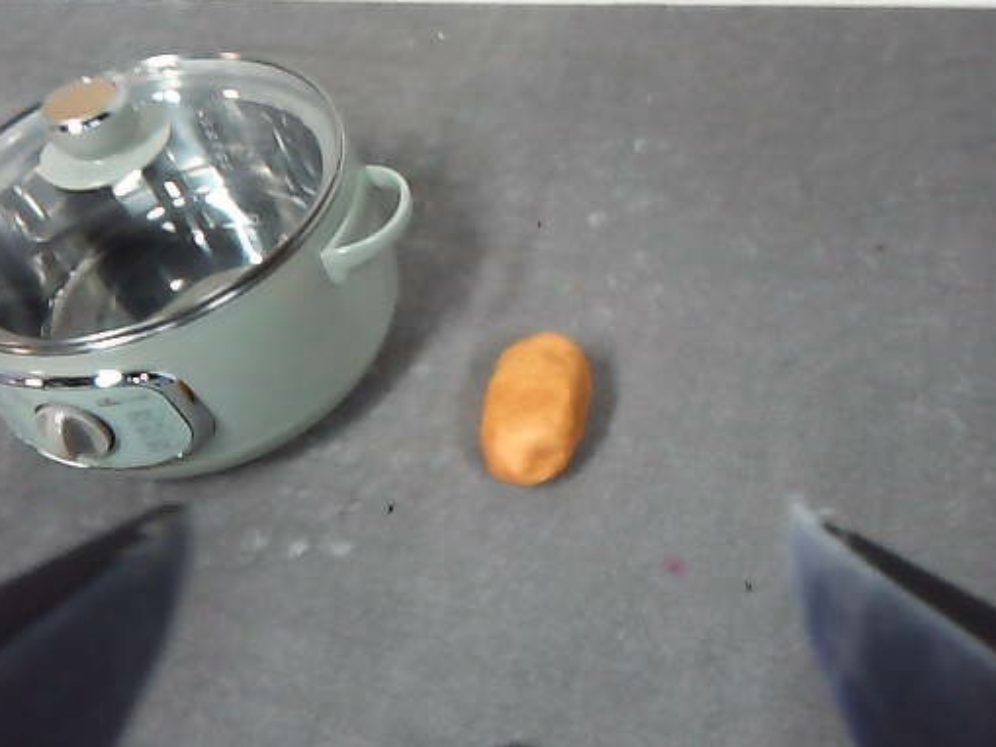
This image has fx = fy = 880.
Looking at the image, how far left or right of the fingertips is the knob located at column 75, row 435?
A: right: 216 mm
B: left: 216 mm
B
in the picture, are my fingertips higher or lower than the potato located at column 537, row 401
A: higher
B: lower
B
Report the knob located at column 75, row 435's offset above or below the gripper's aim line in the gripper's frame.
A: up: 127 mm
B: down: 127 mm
B
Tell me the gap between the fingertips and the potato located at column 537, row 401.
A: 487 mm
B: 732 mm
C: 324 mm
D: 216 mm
C
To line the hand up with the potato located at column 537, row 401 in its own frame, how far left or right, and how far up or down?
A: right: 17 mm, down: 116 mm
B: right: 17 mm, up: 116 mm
A
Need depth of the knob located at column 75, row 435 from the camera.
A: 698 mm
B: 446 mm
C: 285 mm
B
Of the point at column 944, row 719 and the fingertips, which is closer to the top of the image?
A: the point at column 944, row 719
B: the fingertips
B
